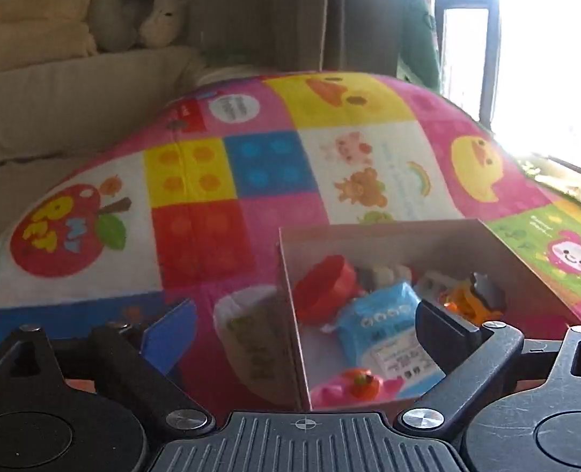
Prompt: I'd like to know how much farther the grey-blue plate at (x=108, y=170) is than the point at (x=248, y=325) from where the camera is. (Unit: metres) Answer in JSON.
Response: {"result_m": null}

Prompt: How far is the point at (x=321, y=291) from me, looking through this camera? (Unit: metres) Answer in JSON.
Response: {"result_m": 0.315}

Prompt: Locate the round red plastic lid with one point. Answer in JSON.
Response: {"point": [324, 288]}

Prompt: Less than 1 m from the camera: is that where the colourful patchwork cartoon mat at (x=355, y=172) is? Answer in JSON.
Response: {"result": true}

